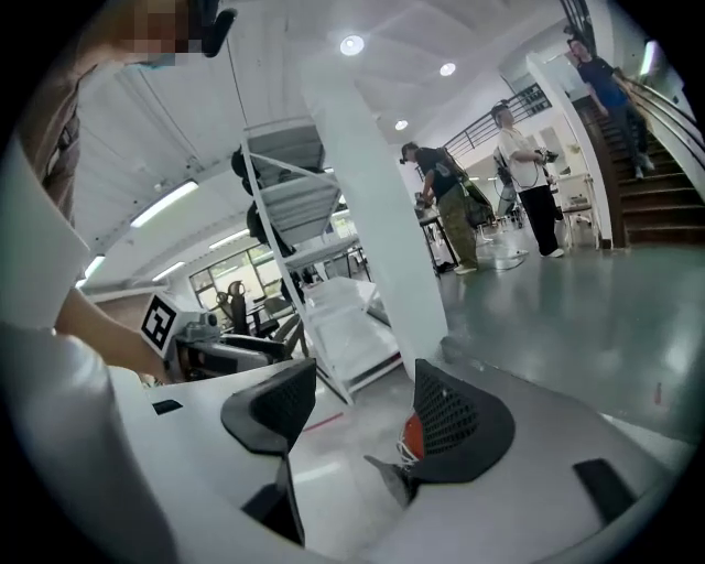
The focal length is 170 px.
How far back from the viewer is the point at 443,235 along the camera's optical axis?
6.630ft

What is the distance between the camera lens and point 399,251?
75.4 cm

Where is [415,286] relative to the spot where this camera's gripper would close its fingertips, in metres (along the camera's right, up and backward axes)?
(0.282, 0.030, -0.681)

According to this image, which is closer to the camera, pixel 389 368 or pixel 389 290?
pixel 389 290

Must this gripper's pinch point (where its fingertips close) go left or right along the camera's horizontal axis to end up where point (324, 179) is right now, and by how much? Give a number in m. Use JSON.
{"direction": "left", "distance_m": 0.191}

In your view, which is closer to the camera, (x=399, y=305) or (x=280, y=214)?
(x=399, y=305)

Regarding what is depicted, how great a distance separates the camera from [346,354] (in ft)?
4.120

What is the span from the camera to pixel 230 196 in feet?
8.202

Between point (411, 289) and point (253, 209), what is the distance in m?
0.912

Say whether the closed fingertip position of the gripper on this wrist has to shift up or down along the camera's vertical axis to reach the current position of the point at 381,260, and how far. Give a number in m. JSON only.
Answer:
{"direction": "up", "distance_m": 0.152}

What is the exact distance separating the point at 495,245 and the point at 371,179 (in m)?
2.710

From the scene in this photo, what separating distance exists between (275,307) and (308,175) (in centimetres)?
205.4

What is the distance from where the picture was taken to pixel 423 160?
1.438 meters

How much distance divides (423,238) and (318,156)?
1.194m

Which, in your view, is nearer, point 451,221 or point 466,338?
point 466,338

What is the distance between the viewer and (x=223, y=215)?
294.5 centimetres

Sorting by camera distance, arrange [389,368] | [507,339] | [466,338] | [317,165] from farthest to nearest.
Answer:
1. [317,165]
2. [389,368]
3. [466,338]
4. [507,339]

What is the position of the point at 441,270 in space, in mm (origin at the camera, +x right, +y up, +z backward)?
(1094, 158, -2095)

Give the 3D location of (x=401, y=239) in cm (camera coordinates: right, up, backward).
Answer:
(19.6, 20.0, -75.0)

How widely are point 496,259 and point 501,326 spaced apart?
1.400m

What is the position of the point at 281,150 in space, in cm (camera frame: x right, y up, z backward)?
(-56.8, 96.0, -95.5)

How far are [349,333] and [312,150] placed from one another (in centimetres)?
166.3

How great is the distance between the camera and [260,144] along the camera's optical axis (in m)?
0.808

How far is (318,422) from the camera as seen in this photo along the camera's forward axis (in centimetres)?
87.7

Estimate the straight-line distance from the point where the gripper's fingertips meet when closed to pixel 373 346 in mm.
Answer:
1225

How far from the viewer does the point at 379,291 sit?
0.911 m

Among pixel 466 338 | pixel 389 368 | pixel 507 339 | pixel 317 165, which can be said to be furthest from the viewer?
pixel 317 165
